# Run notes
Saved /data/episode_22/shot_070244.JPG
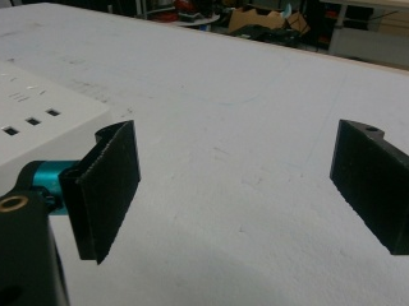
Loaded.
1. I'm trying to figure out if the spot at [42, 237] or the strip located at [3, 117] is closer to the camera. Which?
When the spot at [42, 237] and the strip located at [3, 117] are compared by distance to the camera, the closer is the spot at [42, 237].
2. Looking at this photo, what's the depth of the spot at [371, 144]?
In this image, the depth of the spot at [371, 144] is roughly 88mm.
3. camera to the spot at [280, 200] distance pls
Relative to the camera, the spot at [280, 200] sits at a depth of 170mm.
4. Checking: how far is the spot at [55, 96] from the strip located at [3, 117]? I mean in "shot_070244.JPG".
The direct distance between the spot at [55, 96] and the strip located at [3, 117] works out to 38mm.
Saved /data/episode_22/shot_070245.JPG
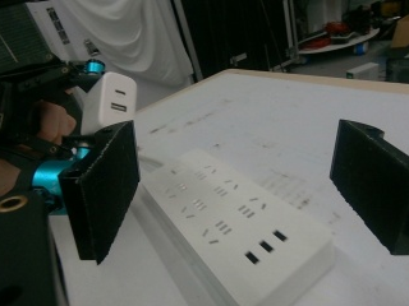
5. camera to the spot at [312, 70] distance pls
The distance from the camera to the spot at [312, 70] is 2496mm.
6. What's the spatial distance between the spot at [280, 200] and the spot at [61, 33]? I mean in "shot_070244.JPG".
The real-world distance between the spot at [280, 200] and the spot at [61, 33] is approximately 447mm.
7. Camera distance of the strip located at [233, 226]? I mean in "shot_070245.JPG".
Relative to the camera, the strip located at [233, 226] sits at a depth of 233mm.
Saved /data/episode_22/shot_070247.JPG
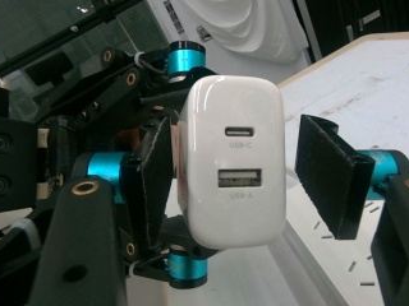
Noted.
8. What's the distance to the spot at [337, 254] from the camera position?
Looking through the camera, the spot at [337, 254] is about 181mm away.
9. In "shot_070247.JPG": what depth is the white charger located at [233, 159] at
From the lens, the white charger located at [233, 159] is about 92mm away.
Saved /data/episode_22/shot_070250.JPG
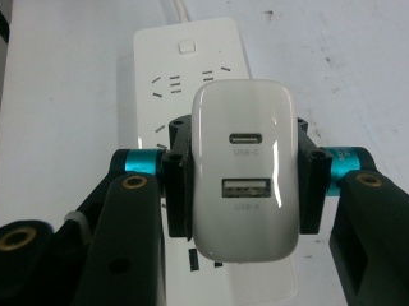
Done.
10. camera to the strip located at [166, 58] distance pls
In this image, the depth of the strip located at [166, 58] is roughly 218mm.
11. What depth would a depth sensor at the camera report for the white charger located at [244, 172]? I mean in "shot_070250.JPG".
Seen from the camera, the white charger located at [244, 172] lies at a depth of 93mm.
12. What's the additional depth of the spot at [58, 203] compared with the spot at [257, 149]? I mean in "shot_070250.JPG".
Subtracting the depth of the spot at [257, 149] from that of the spot at [58, 203] gives 119mm.
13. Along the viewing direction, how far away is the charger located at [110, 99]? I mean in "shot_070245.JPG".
Seen from the camera, the charger located at [110, 99] lies at a depth of 217mm.
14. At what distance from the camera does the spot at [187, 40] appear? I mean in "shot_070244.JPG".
The estimated depth of the spot at [187, 40] from the camera is 426mm.
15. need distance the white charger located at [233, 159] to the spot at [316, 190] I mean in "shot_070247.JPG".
The estimated distance from the spot at [316, 190] to the white charger located at [233, 159] is 33mm.
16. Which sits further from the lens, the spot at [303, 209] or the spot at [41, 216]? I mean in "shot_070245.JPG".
From the camera's viewpoint, the farther of the spot at [41, 216] and the spot at [303, 209] is the spot at [303, 209].
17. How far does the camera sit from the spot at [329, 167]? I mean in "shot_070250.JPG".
Measured from the camera, the spot at [329, 167] is 85mm away.
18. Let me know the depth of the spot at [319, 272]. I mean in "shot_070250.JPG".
Measured from the camera, the spot at [319, 272] is 181mm away.
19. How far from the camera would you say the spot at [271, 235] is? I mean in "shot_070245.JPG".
The distance from the camera to the spot at [271, 235] is 213mm.
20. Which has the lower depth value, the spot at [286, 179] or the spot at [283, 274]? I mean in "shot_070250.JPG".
Between the spot at [286, 179] and the spot at [283, 274], the lens is nearest to the spot at [286, 179].
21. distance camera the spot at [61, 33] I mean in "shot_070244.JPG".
From the lens, the spot at [61, 33] is about 446mm away.
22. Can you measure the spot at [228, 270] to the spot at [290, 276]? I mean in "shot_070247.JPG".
The distance from the spot at [228, 270] to the spot at [290, 276] is 59mm.
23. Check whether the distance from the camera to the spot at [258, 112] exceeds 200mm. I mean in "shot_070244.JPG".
yes
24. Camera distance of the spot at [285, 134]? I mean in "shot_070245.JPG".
The spot at [285, 134] sits 391mm from the camera.
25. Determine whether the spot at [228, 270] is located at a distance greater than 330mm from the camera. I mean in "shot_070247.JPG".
no
